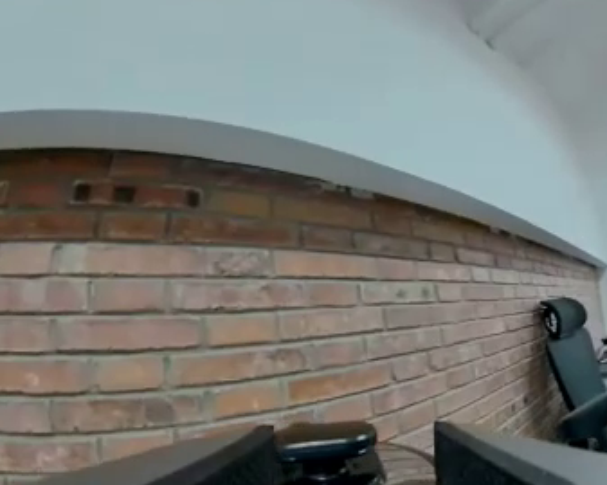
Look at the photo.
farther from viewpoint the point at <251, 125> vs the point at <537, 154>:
The point at <537, 154>.
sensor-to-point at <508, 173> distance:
77.3 centimetres.
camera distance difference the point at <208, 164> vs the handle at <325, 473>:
36.4 centimetres.
